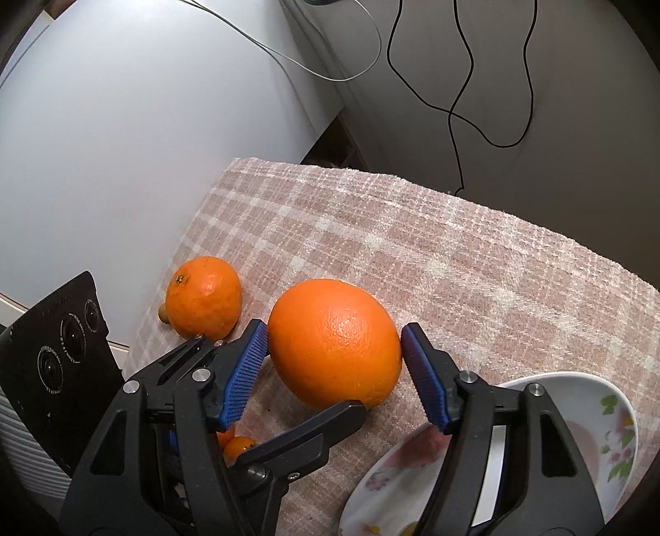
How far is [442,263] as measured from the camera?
0.502 feet

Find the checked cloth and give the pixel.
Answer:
(454, 256)

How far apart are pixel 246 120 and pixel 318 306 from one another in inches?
14.02

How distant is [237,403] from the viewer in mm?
74

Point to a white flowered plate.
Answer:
(578, 417)

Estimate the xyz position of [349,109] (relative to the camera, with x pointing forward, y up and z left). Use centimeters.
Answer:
(48.6, 33.0, -4.0)

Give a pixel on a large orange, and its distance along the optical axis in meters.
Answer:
[336,344], 0.103 meters

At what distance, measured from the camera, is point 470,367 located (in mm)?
120

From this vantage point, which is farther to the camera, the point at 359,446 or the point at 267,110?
the point at 267,110

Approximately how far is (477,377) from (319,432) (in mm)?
60

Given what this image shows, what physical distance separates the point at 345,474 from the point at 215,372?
11.9cm

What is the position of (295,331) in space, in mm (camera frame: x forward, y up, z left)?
(110, -31, 16)

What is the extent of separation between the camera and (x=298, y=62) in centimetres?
35.5

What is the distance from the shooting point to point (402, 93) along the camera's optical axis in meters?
0.36

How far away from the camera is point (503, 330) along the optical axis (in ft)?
0.39

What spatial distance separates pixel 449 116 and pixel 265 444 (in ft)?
1.52

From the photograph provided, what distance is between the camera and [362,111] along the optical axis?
46.6 centimetres

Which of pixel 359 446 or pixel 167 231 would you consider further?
pixel 167 231

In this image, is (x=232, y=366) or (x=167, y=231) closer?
(x=232, y=366)

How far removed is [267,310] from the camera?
19.7cm
